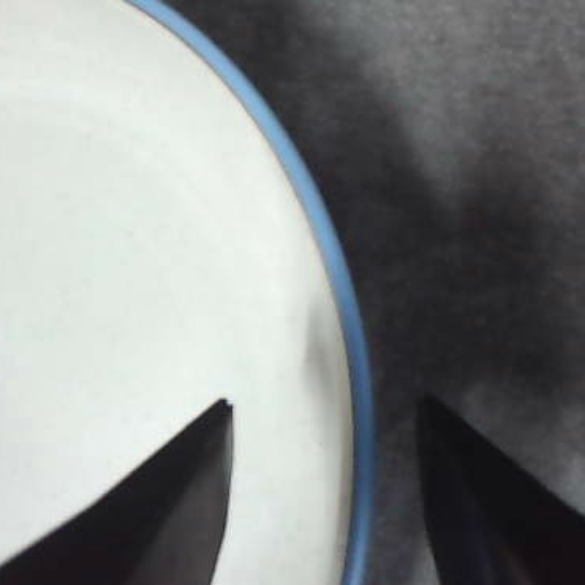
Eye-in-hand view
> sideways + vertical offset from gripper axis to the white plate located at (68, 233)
left: 6 centimeters, then up: 2 centimeters
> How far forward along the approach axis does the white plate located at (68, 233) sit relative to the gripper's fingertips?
5 centimeters
